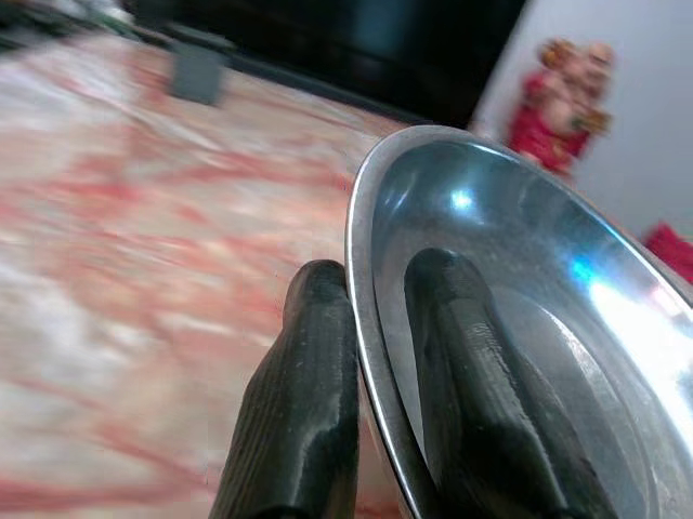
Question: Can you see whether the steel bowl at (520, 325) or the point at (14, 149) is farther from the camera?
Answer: Farther: the point at (14, 149)

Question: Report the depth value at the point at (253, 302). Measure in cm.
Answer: Approximately 26.6 cm.

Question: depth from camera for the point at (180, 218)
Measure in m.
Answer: Depth: 0.316 m.

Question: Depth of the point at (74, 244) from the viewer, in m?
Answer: The point at (74, 244) sits about 0.257 m away.

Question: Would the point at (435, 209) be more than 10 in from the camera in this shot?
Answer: no

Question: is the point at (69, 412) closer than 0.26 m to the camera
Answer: yes

